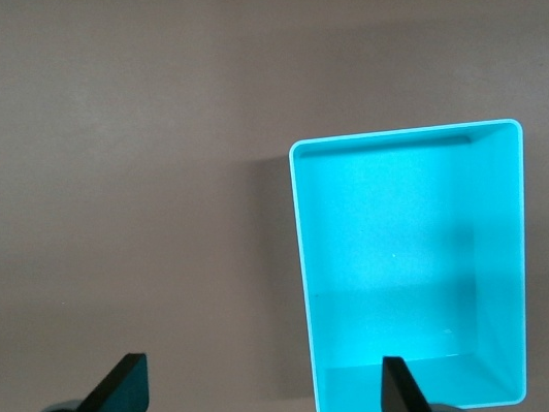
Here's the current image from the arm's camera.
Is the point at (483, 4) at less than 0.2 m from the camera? No.
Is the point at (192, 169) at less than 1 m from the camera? Yes.
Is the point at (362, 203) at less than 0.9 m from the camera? Yes.
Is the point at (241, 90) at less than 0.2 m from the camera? No.
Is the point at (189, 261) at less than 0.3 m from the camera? No.
